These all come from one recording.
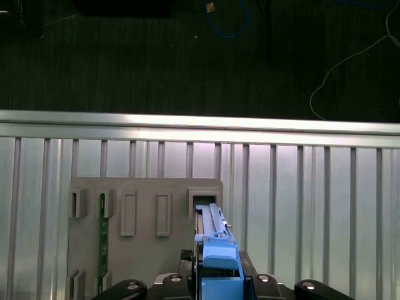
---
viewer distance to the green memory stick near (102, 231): 0.315 metres
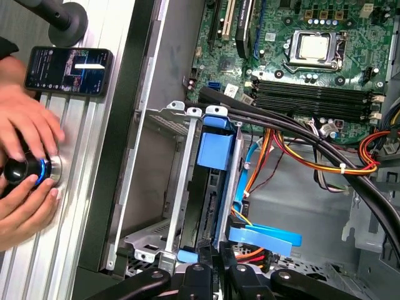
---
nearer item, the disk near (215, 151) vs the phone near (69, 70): the disk
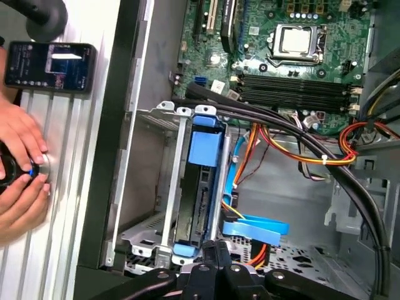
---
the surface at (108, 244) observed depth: 0.199 metres
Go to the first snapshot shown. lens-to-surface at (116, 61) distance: 1.161 metres
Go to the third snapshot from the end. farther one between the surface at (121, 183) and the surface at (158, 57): the surface at (158, 57)
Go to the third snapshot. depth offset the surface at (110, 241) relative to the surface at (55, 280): -0.188 metres
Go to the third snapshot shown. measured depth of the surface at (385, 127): 0.266 metres
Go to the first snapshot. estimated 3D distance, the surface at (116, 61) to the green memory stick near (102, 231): 1.034 metres
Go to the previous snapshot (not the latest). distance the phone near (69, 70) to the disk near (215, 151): 0.347 metres
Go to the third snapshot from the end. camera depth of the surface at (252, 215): 0.349 metres
